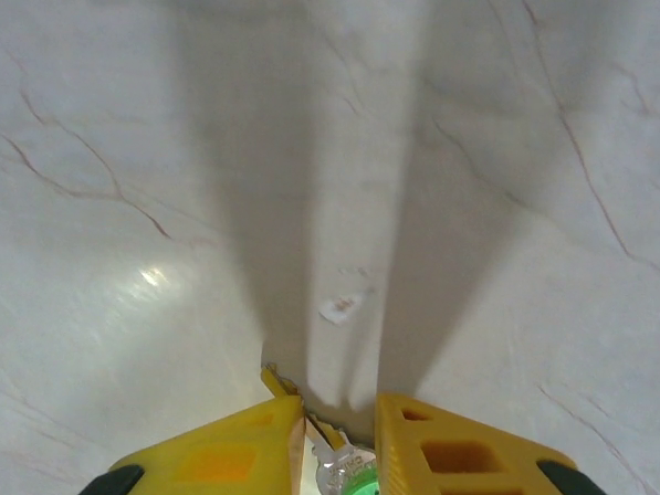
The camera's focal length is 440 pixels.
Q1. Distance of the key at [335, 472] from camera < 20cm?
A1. yes

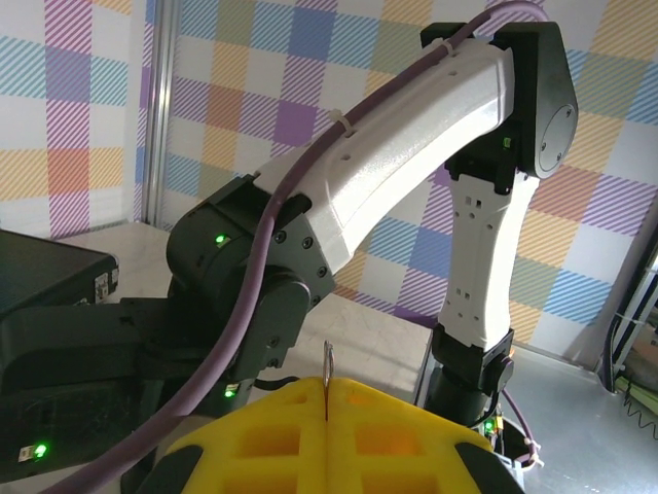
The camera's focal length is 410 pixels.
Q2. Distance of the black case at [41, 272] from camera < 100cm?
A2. yes

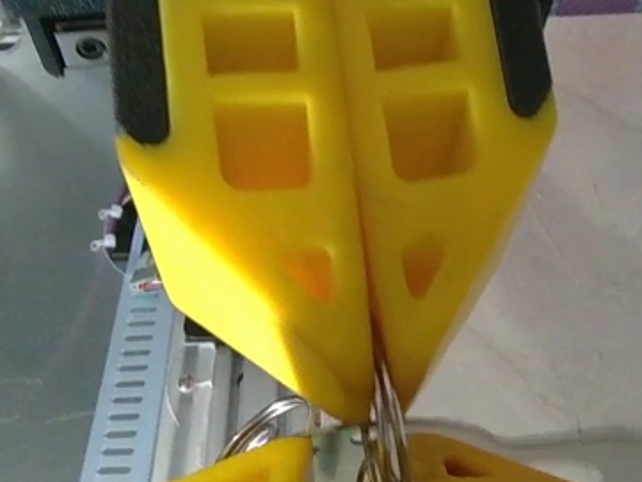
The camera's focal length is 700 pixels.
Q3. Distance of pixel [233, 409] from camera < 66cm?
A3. yes

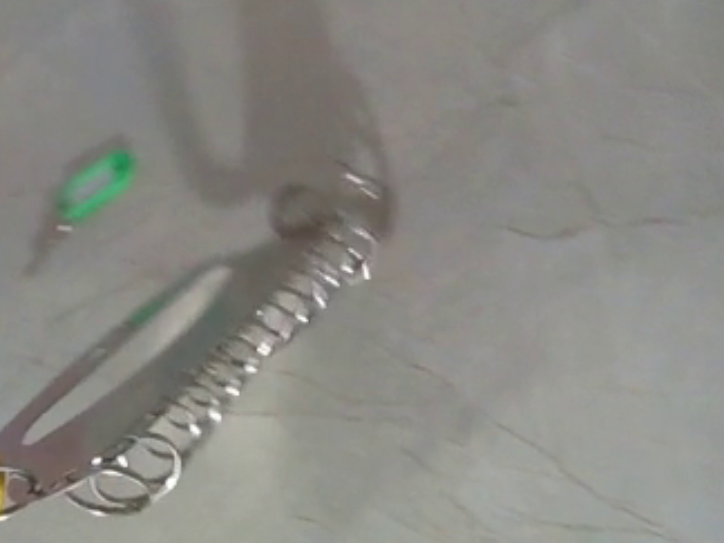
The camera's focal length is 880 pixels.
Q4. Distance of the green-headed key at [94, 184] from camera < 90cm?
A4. yes

